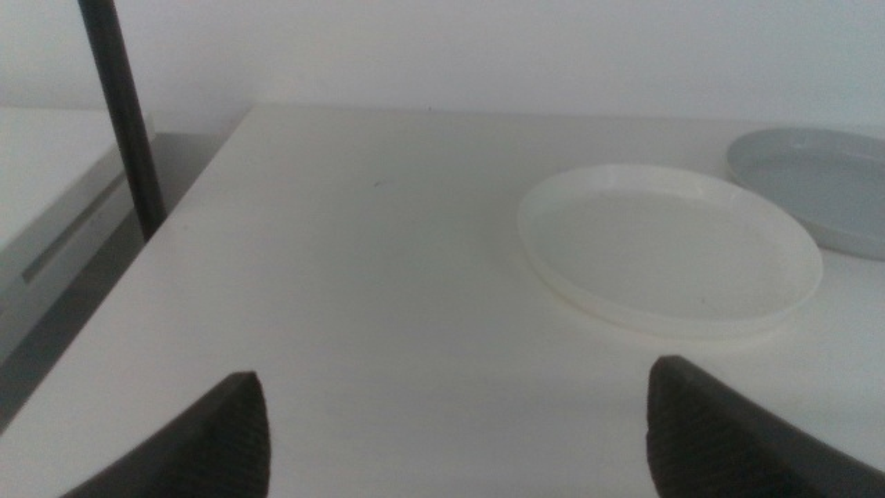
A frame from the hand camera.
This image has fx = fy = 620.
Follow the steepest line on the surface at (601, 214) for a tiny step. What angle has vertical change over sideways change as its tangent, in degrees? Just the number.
1

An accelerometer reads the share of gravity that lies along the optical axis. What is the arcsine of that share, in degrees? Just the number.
33

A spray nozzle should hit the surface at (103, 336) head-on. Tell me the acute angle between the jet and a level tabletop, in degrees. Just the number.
90

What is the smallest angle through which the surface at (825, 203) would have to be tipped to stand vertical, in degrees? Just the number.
89

